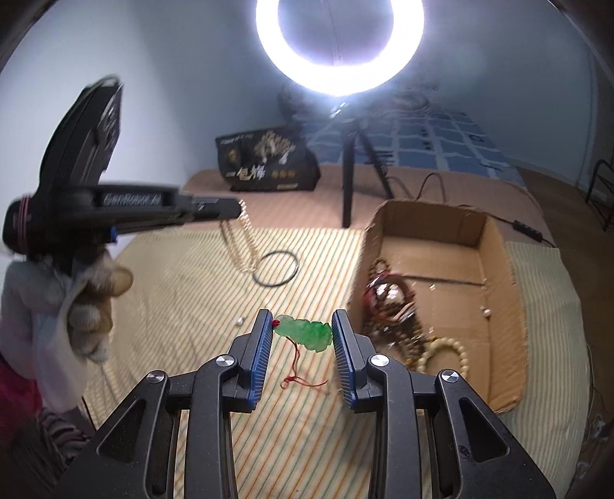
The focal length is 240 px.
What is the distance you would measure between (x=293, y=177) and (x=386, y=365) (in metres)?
0.45

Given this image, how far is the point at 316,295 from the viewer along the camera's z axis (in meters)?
0.30

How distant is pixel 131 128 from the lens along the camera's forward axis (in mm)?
449

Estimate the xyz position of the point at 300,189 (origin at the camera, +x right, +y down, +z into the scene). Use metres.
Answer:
(-0.003, -0.142, 0.501)

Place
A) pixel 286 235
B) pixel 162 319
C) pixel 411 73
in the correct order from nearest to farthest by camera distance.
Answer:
pixel 162 319 → pixel 286 235 → pixel 411 73

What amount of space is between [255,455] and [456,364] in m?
0.22

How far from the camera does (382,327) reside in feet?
0.77

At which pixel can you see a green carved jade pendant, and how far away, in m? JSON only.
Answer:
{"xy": [305, 331], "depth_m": 0.114}

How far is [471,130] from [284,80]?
896 mm

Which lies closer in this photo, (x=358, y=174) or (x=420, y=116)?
(x=358, y=174)

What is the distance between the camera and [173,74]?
49.6 centimetres

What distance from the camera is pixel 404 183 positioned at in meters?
0.45

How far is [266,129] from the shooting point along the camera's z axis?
1.412 feet

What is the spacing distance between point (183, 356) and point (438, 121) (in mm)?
1222

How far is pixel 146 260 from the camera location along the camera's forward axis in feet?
1.42

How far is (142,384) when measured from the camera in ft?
0.19

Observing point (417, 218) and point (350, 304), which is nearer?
point (350, 304)

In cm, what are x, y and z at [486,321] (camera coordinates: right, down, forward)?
(21.4, 7.7, 20.5)

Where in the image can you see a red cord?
(291, 379)
